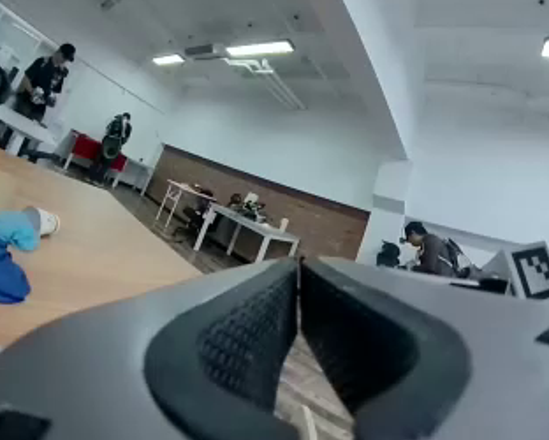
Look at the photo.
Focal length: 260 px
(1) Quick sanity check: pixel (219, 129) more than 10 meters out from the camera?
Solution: nope
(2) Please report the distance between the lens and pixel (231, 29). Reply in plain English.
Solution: The depth is 3.54 meters.
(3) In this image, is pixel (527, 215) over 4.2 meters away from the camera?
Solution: nope
